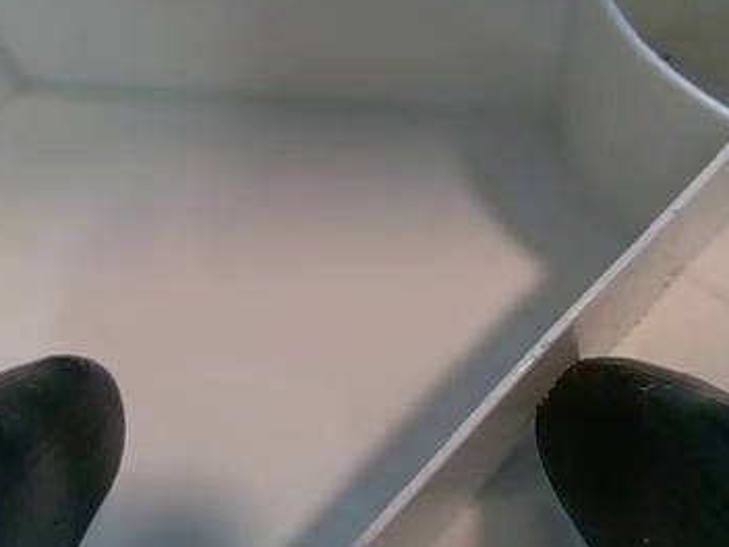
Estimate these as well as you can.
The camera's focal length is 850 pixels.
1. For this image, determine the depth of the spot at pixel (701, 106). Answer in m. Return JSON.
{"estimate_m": 0.109}
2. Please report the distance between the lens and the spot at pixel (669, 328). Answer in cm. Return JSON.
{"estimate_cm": 12.0}
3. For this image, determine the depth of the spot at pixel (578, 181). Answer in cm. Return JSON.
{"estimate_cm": 13.4}
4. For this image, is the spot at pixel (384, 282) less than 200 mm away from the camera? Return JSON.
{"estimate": true}
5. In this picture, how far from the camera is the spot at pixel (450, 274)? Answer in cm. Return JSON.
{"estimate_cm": 13.1}
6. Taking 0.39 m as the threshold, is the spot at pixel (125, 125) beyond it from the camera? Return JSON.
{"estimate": false}
